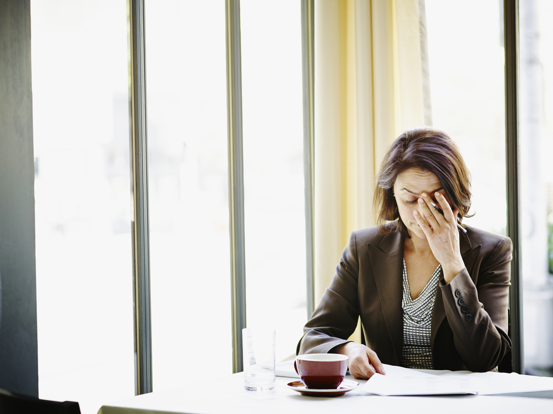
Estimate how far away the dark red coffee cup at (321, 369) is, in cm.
232.1
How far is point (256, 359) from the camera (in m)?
2.336
